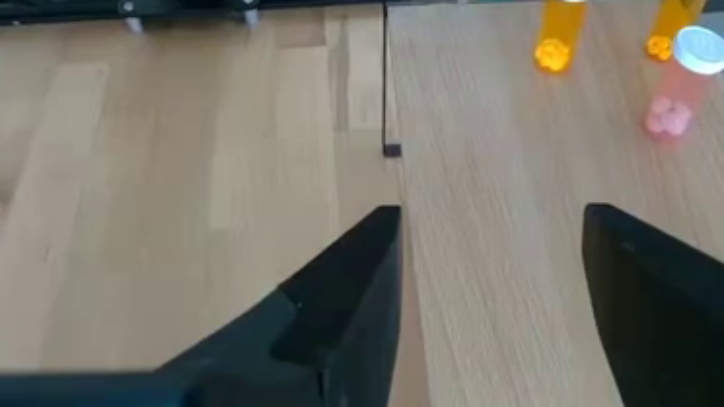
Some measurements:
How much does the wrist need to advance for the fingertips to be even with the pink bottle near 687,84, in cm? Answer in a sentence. Moving straight along its axis, the tool tip reaches the level of the pink bottle near 687,84 after 19.4 cm.
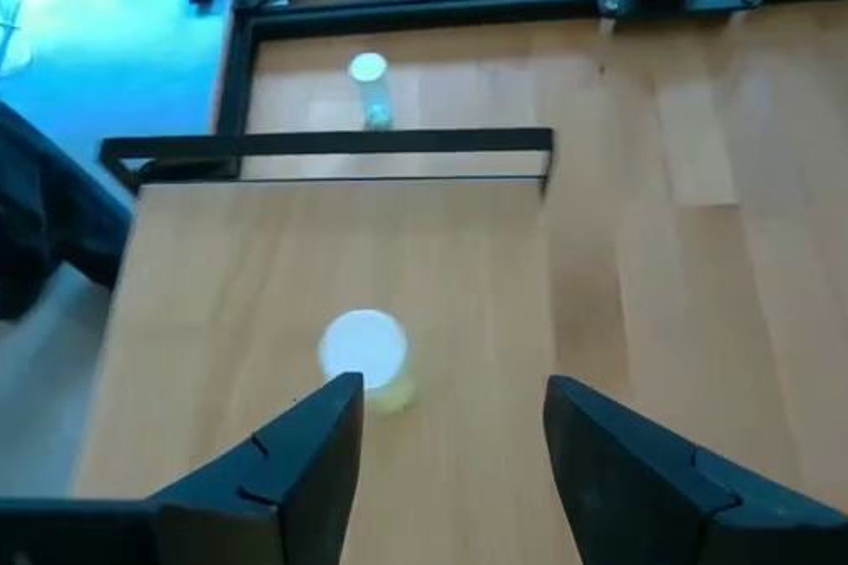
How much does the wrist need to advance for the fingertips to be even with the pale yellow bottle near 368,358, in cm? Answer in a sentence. Moving straight along its axis, the tool tip reaches the level of the pale yellow bottle near 368,358 after 6.2 cm.
